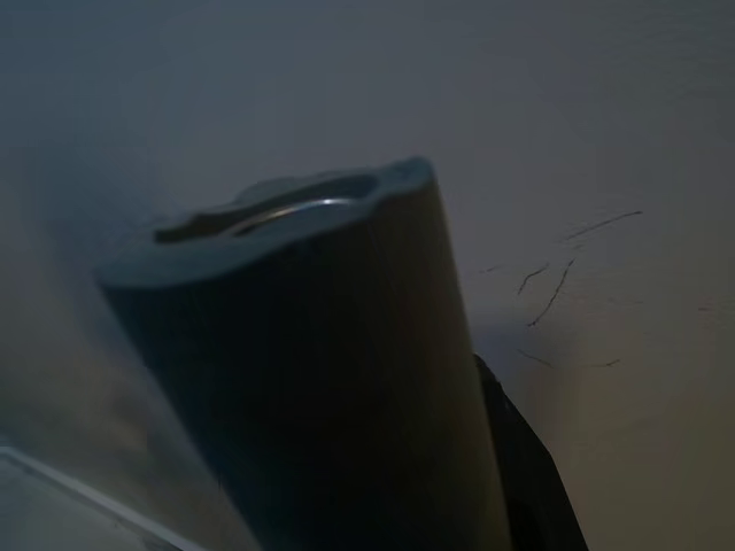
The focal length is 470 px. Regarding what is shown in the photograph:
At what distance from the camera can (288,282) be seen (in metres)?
0.079

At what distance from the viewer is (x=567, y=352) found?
0.592 ft

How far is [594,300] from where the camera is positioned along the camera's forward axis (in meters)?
0.163

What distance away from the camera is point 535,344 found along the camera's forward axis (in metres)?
0.185

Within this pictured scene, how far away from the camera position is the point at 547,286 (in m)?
0.168
